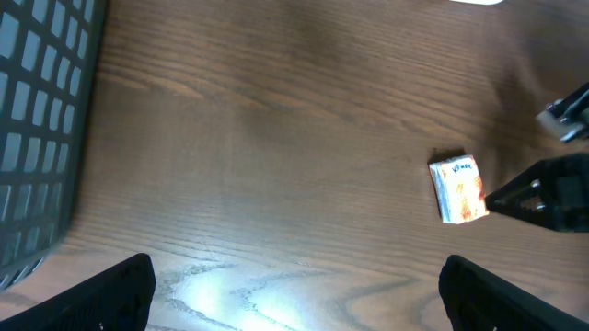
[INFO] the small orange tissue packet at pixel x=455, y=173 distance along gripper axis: 0.236 meters
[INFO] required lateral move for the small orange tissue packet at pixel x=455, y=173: right
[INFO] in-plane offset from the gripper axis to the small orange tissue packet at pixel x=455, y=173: right by 0.183 meters, down by 0.087 meters
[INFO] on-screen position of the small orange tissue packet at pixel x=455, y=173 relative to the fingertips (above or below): above
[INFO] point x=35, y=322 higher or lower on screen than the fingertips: lower
